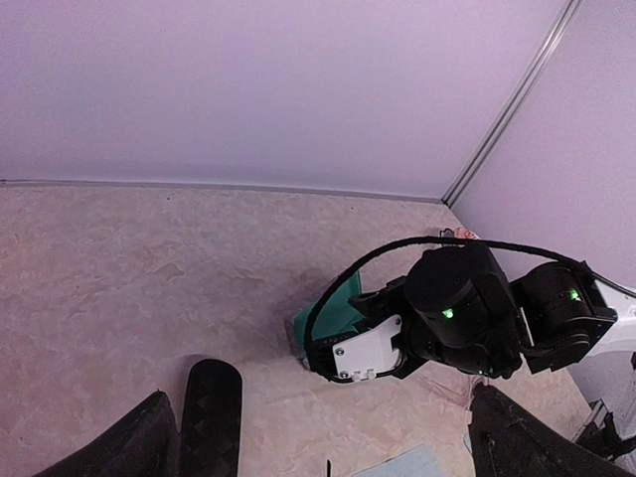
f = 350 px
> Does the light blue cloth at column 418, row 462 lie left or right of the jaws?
Right
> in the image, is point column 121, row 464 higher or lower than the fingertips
Lower
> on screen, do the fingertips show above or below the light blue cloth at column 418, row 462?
Above
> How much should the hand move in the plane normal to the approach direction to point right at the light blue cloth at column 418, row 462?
132 mm right, 349 mm down
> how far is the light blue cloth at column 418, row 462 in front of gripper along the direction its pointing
155 mm
